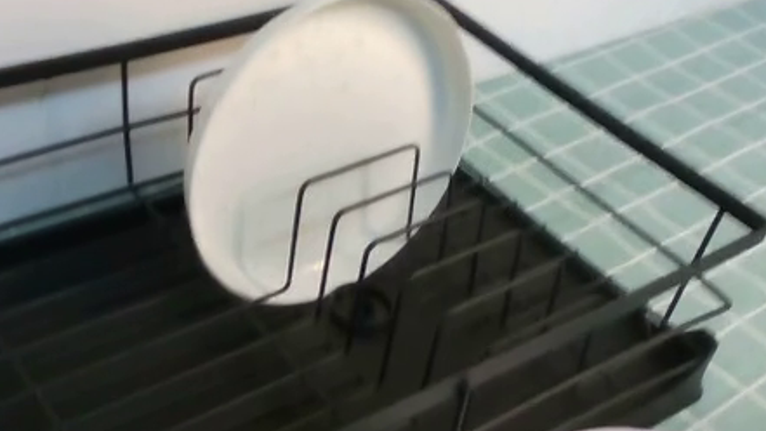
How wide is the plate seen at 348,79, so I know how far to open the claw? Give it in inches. Around 7.0 inches, I'd say.
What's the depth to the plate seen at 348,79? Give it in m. Its depth is about 0.539 metres.
